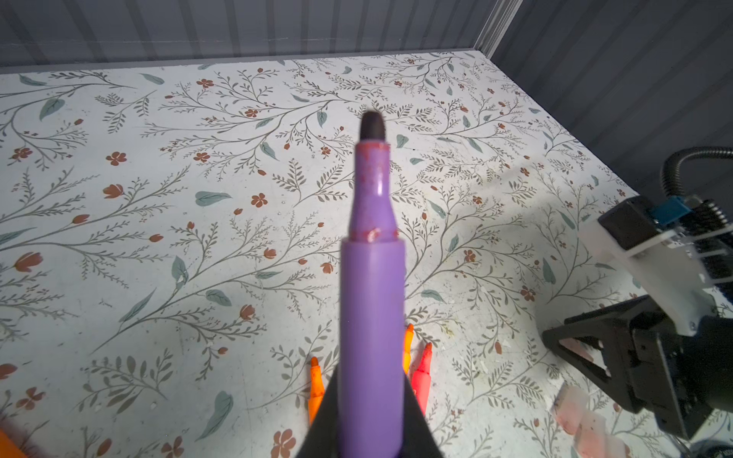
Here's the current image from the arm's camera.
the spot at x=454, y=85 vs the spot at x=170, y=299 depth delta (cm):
30
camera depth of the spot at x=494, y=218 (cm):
34
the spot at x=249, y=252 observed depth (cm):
24
